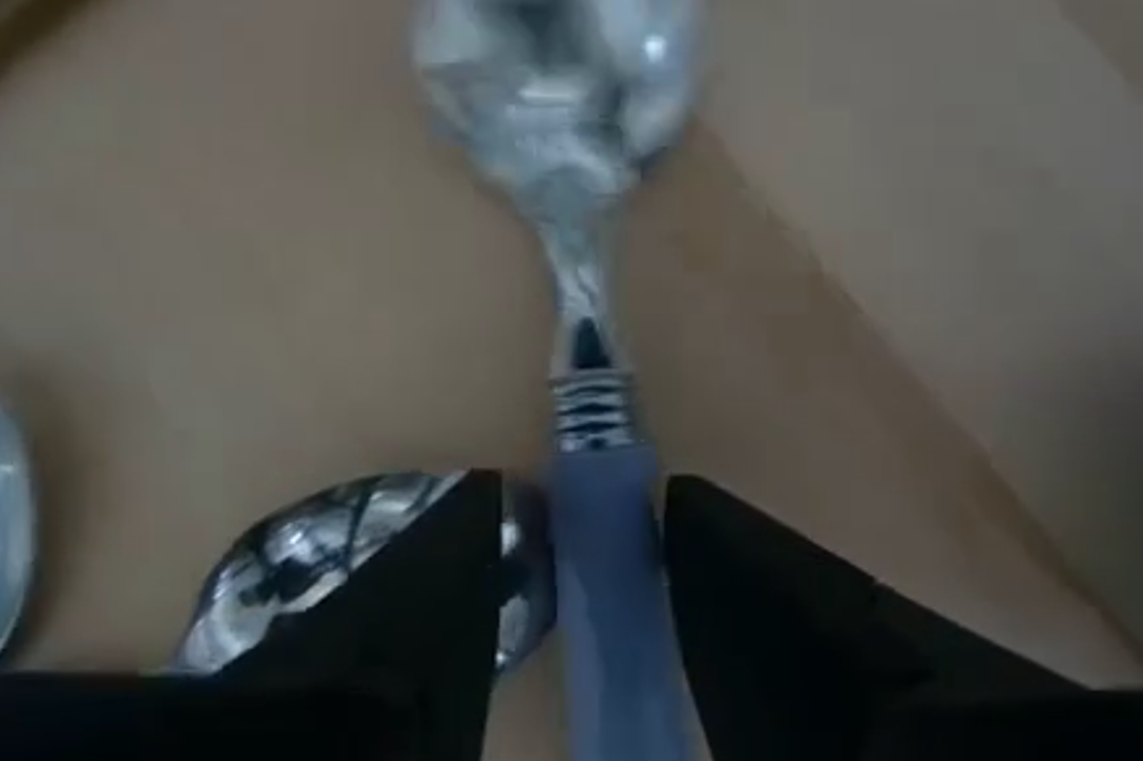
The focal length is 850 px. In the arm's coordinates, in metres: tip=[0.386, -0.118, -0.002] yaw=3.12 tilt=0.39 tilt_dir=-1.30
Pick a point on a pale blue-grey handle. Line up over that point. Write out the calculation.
Pale blue-grey handle: at (618, 602)
Going straight down, the gripper lands at: (599, 521)
Offset right in the picture ≈ 0.003 m
Offset up in the picture ≈ -0.008 m
Picture right, in the arm's axes = (cos(yaw), sin(yaw)) = (cos(3.12), sin(3.12)) = (-1.000, 0.022)
Picture up, in the arm's axes = (-sin(yaw), cos(yaw)) = (-0.022, -1.000)
Move = offset right * picture right + offset up * picture up = 0.003 * (-1.000, 0.022) + (-0.008) * (-0.022, -1.000) = (-0.003, 0.008) m
Target = tip + move = (0.386, -0.118) + (-0.003, 0.008) = (0.383, -0.110) m
Distance to move = sqrt((-0.003)^2 + 0.008^2) = 0.009 m
Lined up to begin with (within 0.02 m)? 0.009 < 0.02, so yes
